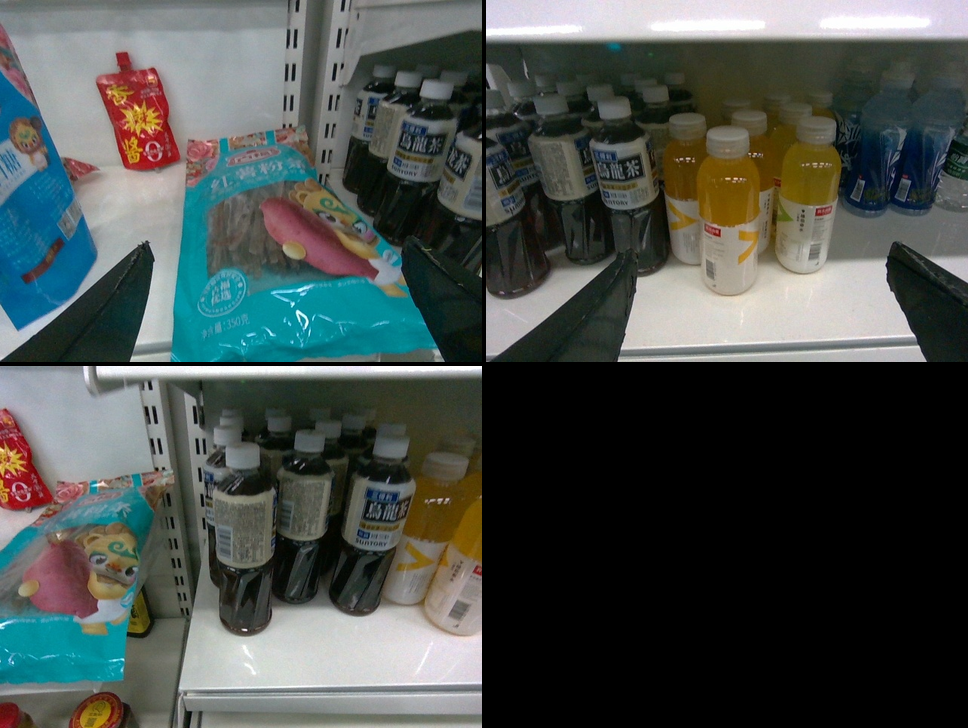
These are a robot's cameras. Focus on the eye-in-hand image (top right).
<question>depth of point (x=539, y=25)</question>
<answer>Approx. 14.8 centimetres</answer>
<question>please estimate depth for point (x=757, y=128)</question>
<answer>Approx. 33.4 centimetres</answer>
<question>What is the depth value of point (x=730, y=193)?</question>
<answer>Approx. 28.6 centimetres</answer>
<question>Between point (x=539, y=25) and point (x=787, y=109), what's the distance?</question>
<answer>Approx. 28.4 centimetres</answer>
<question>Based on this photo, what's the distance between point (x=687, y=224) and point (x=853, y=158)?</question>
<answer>Approx. 30.2 centimetres</answer>
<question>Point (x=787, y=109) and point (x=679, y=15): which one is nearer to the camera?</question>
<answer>Point (x=679, y=15)</answer>
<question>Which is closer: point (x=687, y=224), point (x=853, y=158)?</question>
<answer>Point (x=687, y=224)</answer>
